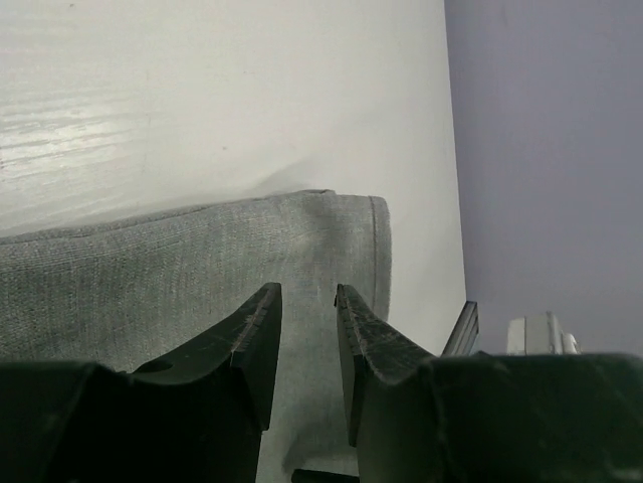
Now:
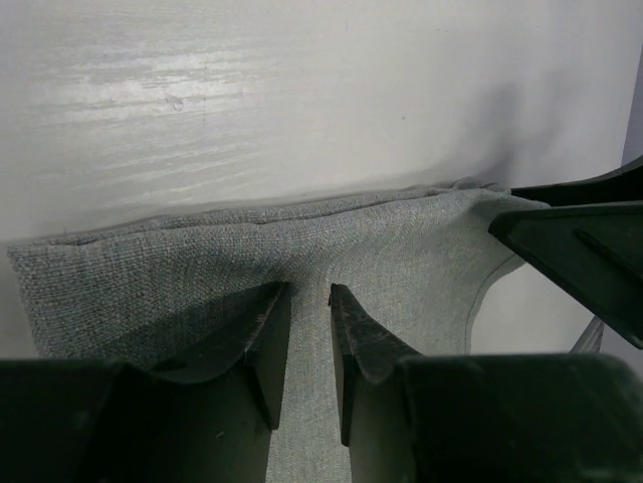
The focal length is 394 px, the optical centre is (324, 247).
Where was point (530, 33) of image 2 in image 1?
[340, 69]
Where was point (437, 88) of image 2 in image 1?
[254, 120]
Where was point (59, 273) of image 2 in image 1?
out of view
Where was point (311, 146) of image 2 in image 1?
[129, 180]
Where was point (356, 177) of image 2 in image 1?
[183, 204]
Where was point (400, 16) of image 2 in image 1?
[202, 63]
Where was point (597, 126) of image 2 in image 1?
[425, 139]
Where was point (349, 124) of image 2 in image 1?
[166, 158]
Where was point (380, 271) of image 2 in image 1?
[223, 284]
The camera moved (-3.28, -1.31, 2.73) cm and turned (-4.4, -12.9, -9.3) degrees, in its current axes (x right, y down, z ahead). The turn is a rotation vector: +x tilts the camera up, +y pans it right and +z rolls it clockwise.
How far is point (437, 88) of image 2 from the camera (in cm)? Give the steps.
Match in image 1: (254, 120)
Lens distortion: small
Without the rotation = (254, 120) rotated by (4.4, 12.9, 9.3) degrees = (367, 84)
Shift in x = 367 − 437 = -70 px
Pixels from centre = 367 − 324 = 43 px
Depth = (focal length × move right − pixels from centre × move ahead) ÷ shift = (394 × (-3.28) − 43 × 2.73) ÷ (-70) = (-1292.32 − 117.39) ÷ (-70) = -1409.71 ÷ (-70) = 20.1 cm
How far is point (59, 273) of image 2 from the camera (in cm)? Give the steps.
Match in image 1: out of view, so can't triangulate
Estimated depth ≈ 9.6 cm
